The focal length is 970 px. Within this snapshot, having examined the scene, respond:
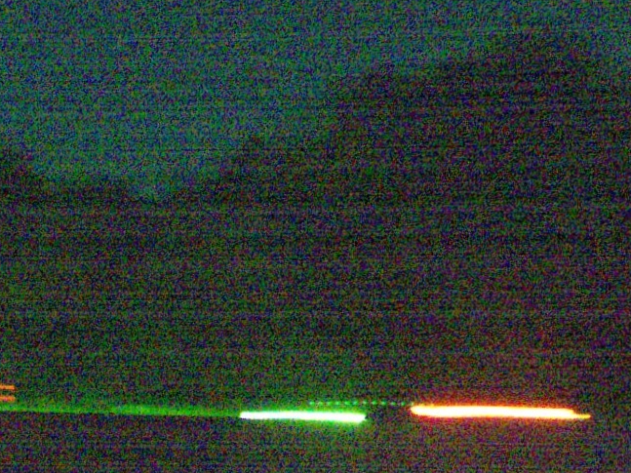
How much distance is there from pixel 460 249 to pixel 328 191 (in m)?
6.84

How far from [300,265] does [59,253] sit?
11.1 m

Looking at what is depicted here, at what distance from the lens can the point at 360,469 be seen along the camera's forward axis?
11367 mm

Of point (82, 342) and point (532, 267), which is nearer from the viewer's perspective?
point (532, 267)

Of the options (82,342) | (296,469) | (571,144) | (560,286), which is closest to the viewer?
(296,469)

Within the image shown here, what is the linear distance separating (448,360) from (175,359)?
35.8ft

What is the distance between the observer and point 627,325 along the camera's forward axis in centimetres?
3186

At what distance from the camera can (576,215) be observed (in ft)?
104

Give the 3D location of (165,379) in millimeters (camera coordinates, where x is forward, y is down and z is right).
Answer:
(39738, 5673, -6075)

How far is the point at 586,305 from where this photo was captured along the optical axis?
1256 inches

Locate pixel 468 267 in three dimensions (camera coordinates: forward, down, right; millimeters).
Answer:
(34031, 1065, 4763)

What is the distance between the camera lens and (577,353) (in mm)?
33210

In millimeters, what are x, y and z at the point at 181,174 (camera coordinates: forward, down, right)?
(63695, -3986, -8634)

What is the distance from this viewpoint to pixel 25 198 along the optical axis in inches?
1971

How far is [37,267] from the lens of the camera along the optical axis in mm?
41694

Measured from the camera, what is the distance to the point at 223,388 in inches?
1476

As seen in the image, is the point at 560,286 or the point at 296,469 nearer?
the point at 296,469

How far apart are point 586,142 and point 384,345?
9.52m

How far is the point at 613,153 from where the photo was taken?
1402 inches

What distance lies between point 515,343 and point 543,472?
22.5 metres

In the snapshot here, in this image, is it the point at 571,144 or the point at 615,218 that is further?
the point at 571,144

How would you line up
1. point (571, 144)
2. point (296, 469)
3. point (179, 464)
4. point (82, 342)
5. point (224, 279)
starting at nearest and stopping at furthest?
point (296, 469) < point (179, 464) < point (571, 144) < point (224, 279) < point (82, 342)

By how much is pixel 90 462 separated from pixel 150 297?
25.8 metres
